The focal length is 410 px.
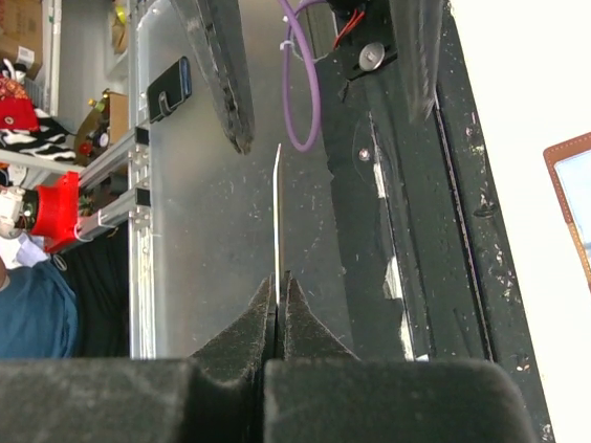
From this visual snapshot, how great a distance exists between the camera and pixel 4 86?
69.15 inches

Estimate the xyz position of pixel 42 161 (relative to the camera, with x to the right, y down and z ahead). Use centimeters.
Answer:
(-111.5, -26.3, 181.2)

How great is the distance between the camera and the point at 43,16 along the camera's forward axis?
211.2 centimetres

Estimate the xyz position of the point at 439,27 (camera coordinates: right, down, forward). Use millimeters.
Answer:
(39, -52, 111)

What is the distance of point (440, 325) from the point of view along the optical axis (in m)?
0.34

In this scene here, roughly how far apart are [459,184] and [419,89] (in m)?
0.26

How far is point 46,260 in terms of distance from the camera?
102.6 cm

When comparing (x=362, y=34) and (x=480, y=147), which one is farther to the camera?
(x=362, y=34)

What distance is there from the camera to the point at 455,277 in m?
0.34

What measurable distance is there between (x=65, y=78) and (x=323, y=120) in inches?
93.25

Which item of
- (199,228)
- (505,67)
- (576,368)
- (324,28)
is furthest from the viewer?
(199,228)

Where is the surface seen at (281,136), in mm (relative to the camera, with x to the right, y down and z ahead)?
(-17, -103, 504)

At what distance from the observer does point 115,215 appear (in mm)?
756

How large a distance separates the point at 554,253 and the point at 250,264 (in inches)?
13.12

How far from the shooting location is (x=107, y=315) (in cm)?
98.0

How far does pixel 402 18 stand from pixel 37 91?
230.3 centimetres

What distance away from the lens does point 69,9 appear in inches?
96.35

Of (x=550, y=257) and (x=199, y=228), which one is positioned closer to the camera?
(x=550, y=257)

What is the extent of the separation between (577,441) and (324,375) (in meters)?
0.33

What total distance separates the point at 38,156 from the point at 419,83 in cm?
209.7

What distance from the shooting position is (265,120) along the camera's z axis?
0.53 m

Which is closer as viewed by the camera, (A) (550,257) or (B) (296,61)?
(A) (550,257)

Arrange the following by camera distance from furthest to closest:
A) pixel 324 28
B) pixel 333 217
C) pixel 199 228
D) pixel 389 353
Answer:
pixel 199 228 > pixel 324 28 > pixel 333 217 > pixel 389 353
